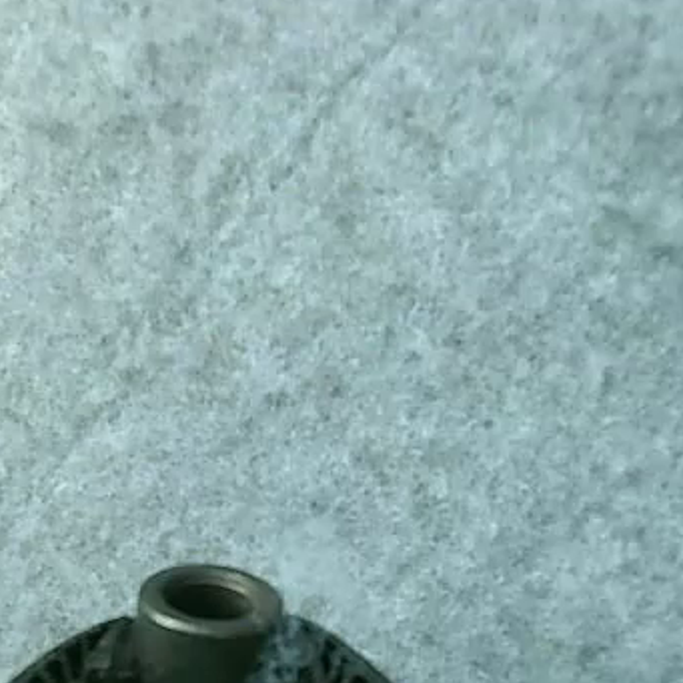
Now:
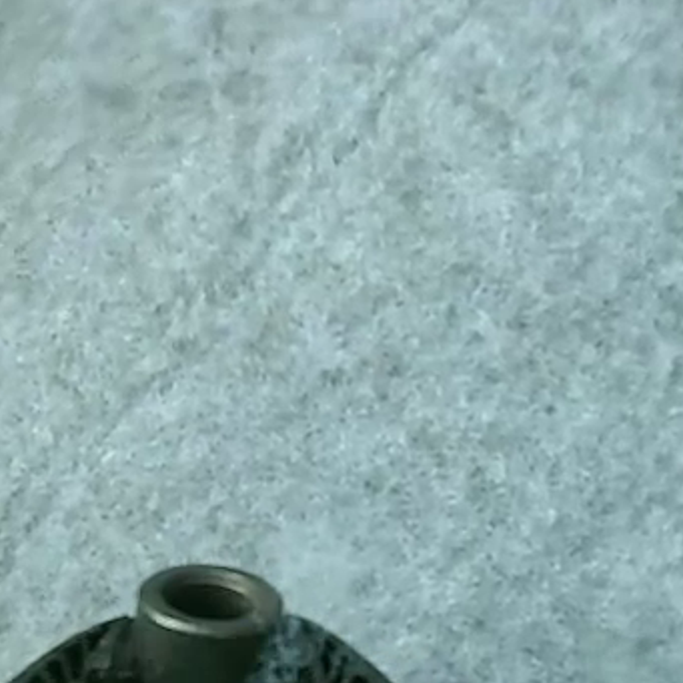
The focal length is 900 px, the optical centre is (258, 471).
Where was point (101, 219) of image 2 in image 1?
[45, 254]
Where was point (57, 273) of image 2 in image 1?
[4, 308]
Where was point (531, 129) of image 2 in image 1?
[459, 149]
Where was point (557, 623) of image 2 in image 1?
[502, 635]
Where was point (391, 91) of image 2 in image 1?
[324, 117]
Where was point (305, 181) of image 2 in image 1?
[242, 208]
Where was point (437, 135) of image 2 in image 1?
[370, 159]
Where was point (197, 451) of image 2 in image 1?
[146, 479]
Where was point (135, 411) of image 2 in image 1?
[85, 441]
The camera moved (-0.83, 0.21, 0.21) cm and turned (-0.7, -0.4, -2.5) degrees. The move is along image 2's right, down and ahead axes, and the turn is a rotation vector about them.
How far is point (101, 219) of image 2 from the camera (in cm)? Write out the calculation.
Match in image 1: (45, 254)
Lens distortion: small
With the camera's turn undone = (45, 254) rotated by (0.7, 0.4, 2.5) degrees = (61, 234)
Disparity in x = 61 − 101 = -40 px
Pixels from centre = 61 − 258 = -197 px
Depth = (focal length × move right − pixels from centre × move ahead) ÷ disparity = (900 × (-0.83) − (-197) × 0.21) ÷ (-40) = (-747 − (-41.37)) ÷ (-40) = -705.63 ÷ (-40) = 17.6 cm
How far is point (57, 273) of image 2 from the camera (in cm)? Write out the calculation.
Match in image 1: (4, 308)
Lens distortion: small
With the camera's turn undone = (4, 308) rotated by (0.7, 0.4, 2.5) degrees = (18, 286)
Disparity in x = 18 − 57 = -39 px
Pixels from centre = 18 − 258 = -240 px
Depth = (focal length × move right − pixels from centre × move ahead) ÷ disparity = (900 × (-0.83) − (-240) × 0.21) ÷ (-39) = (-747 − (-50.4)) ÷ (-39) = -696.6 ÷ (-39) = 17.9 cm
